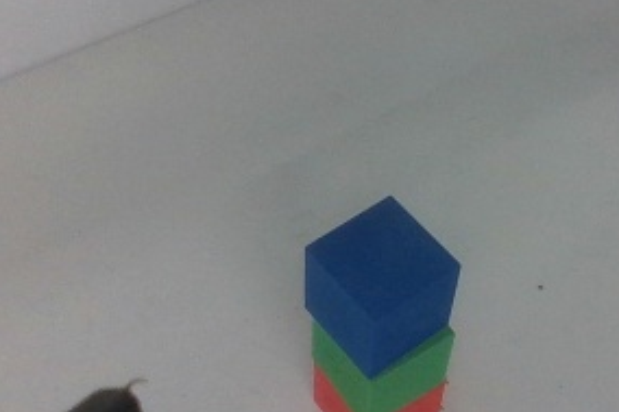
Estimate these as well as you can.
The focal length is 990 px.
Quick check: the small matte blue cube near 380,267 wider than 11 cm? Return a boolean.
False
If I'm looking through this camera, how far away is the small matte blue cube near 380,267?
It's roughly 42.3 cm from the lens.
